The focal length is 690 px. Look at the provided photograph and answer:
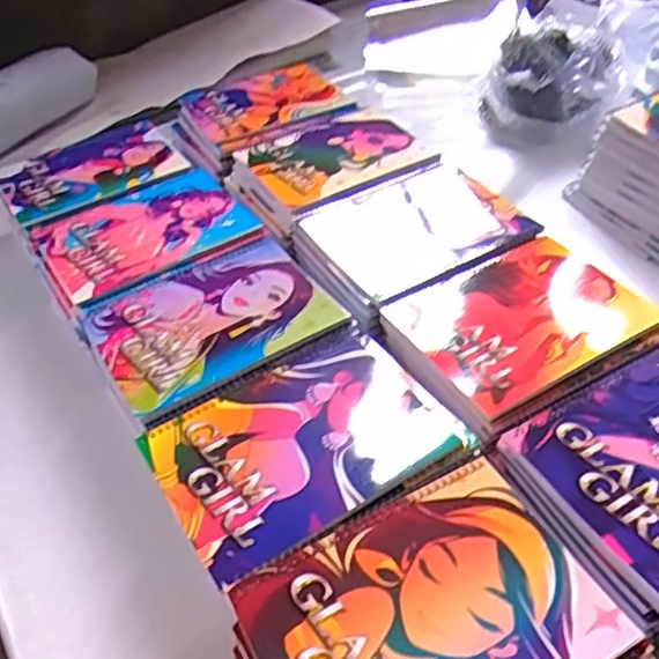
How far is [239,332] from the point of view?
59.4 cm

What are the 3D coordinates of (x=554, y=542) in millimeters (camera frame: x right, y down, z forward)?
(144, 137, 440)

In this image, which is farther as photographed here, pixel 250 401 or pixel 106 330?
pixel 106 330

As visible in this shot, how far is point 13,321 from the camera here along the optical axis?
2.478 feet

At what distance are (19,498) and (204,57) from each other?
80.1 cm

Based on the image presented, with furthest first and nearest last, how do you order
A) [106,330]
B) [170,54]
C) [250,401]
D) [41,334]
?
[170,54] > [41,334] > [106,330] > [250,401]

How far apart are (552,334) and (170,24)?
0.999m

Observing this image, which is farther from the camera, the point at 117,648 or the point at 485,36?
the point at 485,36

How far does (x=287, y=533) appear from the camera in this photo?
45.0 cm

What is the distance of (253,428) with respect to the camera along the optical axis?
0.514 meters

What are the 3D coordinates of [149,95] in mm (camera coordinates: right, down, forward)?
(-268, -349, 1021)

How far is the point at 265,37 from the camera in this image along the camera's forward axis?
48.02 inches

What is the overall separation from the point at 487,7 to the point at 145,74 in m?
0.556

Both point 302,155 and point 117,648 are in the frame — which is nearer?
point 117,648

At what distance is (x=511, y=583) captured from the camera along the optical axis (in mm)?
418

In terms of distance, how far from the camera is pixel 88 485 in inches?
23.20

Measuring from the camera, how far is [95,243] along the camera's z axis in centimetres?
68.3

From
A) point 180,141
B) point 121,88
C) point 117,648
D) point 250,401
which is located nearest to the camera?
point 117,648

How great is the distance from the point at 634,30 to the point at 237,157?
638mm

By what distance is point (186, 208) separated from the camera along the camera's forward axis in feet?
2.372

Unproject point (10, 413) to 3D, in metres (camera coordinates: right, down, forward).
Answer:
(-0.310, 0.082, 0.668)

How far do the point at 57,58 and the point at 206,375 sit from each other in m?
0.687

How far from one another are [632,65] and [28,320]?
35.02 inches
